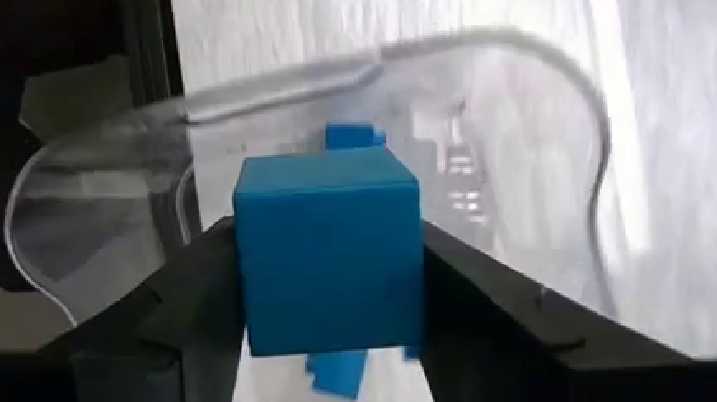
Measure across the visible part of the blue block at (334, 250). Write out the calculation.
Physical size ≈ 3.0 cm
Edges: (239, 259), (420, 243)
Size in the image = √((420 − 239)² + (259 − 243)²) = 182 px
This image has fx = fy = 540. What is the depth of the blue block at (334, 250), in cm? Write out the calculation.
Depth = focal length × physical size ÷ size in the image = 540 × 3.0 ÷ 182 = 8.9 cm
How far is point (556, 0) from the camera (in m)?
0.228
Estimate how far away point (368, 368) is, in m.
0.252
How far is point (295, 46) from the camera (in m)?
0.249
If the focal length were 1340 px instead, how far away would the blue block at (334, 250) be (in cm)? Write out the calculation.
Depth = focal length × physical size ÷ size in the image = 1340 × 3.0 ÷ 182 = 22.1 cm
